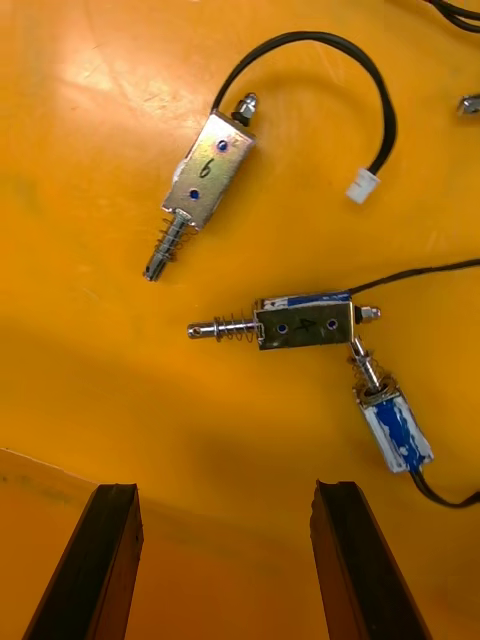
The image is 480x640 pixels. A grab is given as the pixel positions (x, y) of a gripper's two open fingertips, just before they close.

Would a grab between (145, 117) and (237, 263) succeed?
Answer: Yes

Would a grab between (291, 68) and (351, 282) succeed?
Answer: No

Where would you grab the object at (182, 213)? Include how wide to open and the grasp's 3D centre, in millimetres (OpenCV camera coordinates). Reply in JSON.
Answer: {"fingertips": [[195, 43], [264, 227]], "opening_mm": 55, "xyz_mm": [0, -50, 116]}

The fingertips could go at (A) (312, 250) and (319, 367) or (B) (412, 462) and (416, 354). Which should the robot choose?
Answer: A

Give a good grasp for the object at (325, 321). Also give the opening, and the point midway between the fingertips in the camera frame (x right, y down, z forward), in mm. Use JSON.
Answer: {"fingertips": [[284, 259], [305, 367]], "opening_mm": 38, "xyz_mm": [21, 2, 130]}

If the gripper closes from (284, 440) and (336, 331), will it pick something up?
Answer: No

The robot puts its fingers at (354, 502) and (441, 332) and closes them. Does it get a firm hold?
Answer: Yes

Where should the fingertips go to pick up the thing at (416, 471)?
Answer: [[343, 450], [444, 408]]

